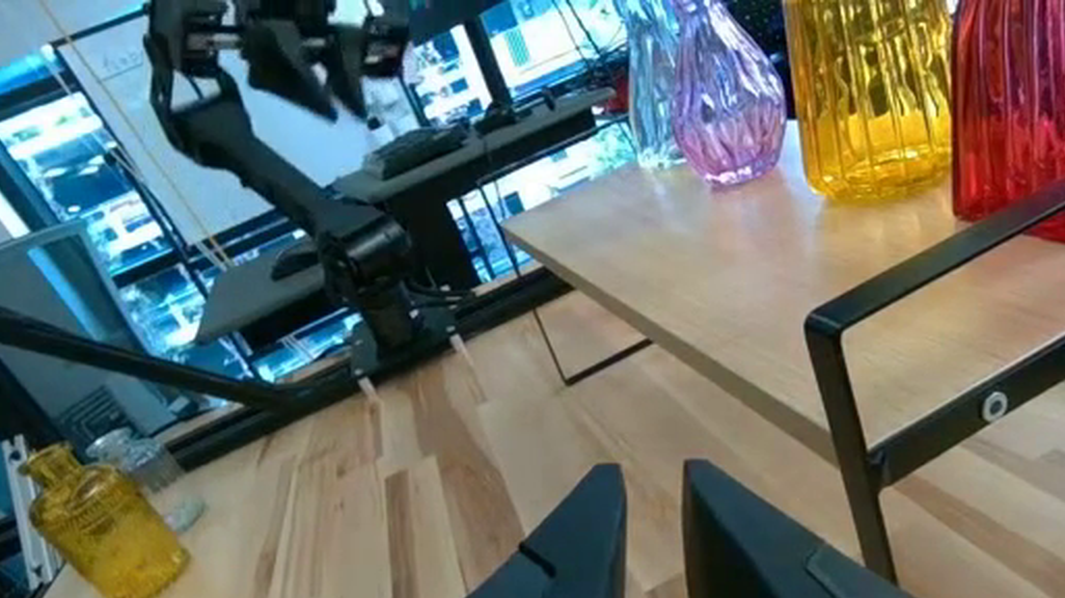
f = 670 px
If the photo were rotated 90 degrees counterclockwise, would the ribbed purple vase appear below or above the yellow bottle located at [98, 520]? Above
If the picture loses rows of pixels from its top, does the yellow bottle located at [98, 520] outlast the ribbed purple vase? Yes
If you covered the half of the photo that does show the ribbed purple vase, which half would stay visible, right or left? Left
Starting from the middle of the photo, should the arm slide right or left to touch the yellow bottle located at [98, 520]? Left
